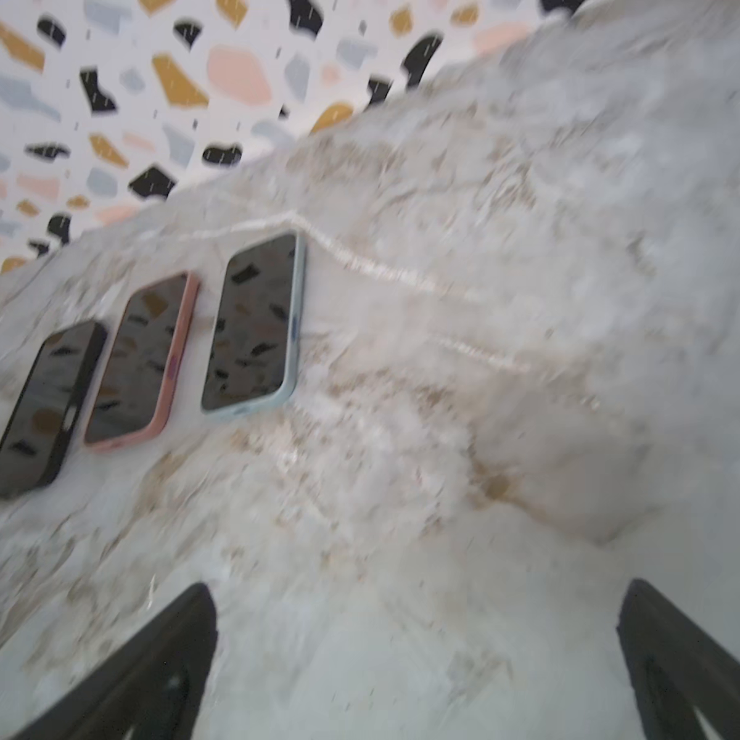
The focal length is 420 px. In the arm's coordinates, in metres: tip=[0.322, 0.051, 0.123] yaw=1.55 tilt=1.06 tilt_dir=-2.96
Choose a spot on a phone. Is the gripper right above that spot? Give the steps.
Phone: at (34, 443)
Going straight down, the gripper lands at: (501, 623)
Error right in the image ~ -0.363 m
Error up in the image ~ 0.126 m
Image right, in the arm's axes = (cos(yaw), sin(yaw)) = (cos(1.55), sin(1.55)) = (0.021, 1.000)
Image up, in the arm's axes = (-sin(yaw), cos(yaw)) = (-1.000, 0.021)
Move = error right * image right + error up * image up = -0.363 * (0.021, 1.000) + 0.126 * (-1.000, 0.021) = (-0.134, -0.360) m
Target = tip + move = (0.322, 0.051) + (-0.134, -0.360) = (0.188, -0.309) m
Distance to move = sqrt((-0.134)**2 + (-0.360)**2) = 0.384 m
Lined up (within 0.02 m)? 0.384 >= 0.02, so no
